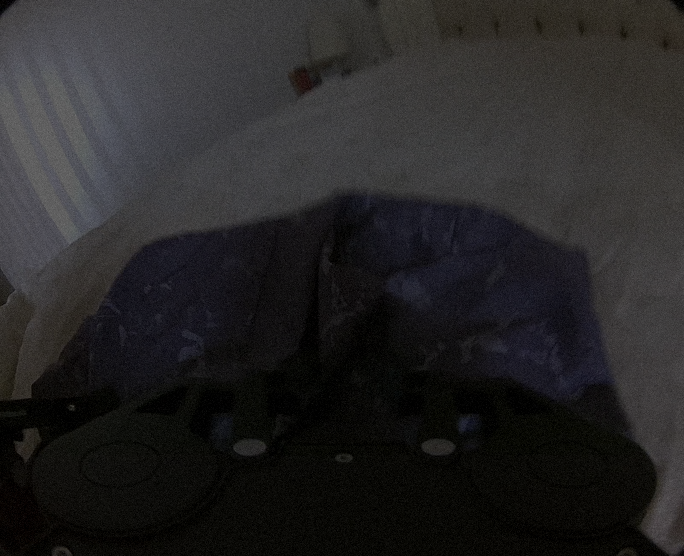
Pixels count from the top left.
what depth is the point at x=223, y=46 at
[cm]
108.4
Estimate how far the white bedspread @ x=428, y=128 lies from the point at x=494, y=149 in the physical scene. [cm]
11.8
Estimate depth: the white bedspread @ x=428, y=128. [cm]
36.9
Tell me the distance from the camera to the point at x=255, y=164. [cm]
46.9
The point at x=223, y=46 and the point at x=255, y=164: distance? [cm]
118.3
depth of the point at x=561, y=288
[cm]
13.6
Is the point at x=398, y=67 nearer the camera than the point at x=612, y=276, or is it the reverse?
point at x=612, y=276
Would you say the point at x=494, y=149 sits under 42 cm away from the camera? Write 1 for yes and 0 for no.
1
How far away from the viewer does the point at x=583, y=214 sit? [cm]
17.9
